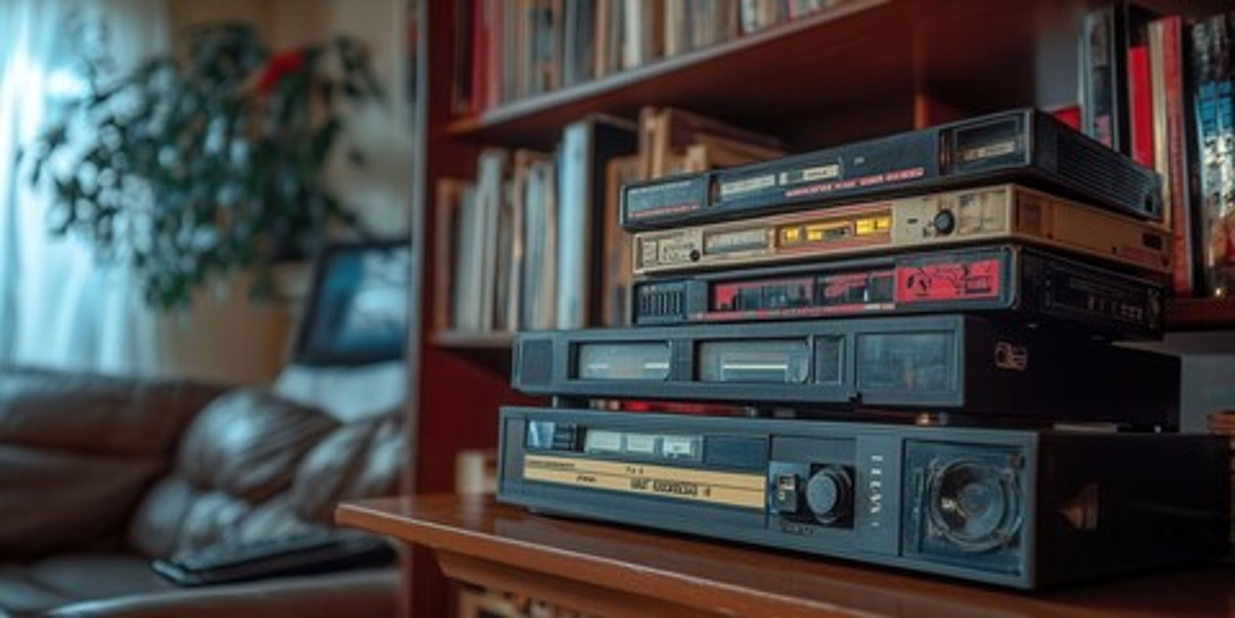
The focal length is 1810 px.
deeper object, the red book spine at (x=1177, y=155) vs the sofa cushion at (x=230, y=475) - the sofa cushion
deeper object, the spot at pixel (x=75, y=269) vs the top vcr unit - the spot at pixel (x=75, y=269)
deeper object, the vintage electronic device at (x=863, y=366) vs the spot at pixel (x=605, y=14) - the spot at pixel (x=605, y=14)
range to the spot at pixel (x=1115, y=261) - 5.1ft
the spot at pixel (x=724, y=508) depth value - 5.2ft
the top vcr unit at (x=904, y=171) / the red book spine at (x=1177, y=155) distance - 1.0ft
Distance (the sofa cushion at (x=230, y=475), the vintage electronic device at (x=863, y=366)) - 6.2ft
the spot at pixel (x=605, y=14) / the spot at pixel (x=724, y=508) distance - 2.3ft
